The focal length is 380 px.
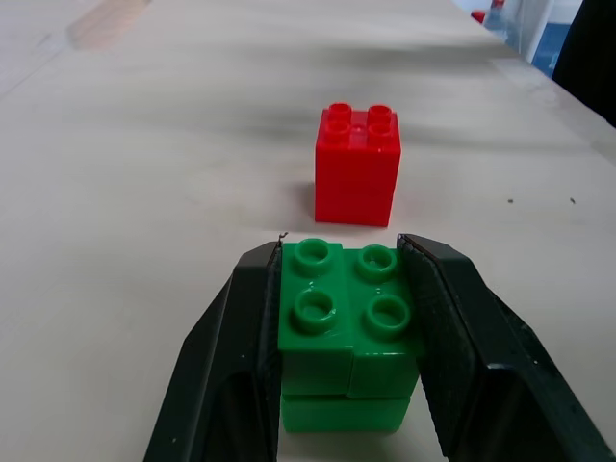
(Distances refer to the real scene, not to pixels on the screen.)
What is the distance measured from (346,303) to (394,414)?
28 millimetres

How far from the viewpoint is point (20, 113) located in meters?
0.223

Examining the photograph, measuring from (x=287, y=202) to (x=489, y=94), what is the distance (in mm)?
173

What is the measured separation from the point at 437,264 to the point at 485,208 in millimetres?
101

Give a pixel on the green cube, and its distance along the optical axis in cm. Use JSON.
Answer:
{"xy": [348, 317], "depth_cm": 8.0}

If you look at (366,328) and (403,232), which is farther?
(403,232)

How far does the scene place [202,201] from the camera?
164mm

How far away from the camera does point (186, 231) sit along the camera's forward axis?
5.95 inches

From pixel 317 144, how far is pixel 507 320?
0.093m

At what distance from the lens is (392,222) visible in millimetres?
156

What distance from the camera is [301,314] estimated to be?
76mm

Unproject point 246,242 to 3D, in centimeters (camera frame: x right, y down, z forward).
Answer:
(-2.4, 0.4, 14.7)

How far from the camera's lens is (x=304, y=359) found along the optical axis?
0.251 ft

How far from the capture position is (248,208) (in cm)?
16.2

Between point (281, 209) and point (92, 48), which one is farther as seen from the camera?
point (92, 48)

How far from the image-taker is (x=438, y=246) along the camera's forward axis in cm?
8.6

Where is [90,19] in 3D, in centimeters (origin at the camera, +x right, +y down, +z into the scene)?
(-21.1, -20.4, 36.1)

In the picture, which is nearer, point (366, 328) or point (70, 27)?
point (366, 328)
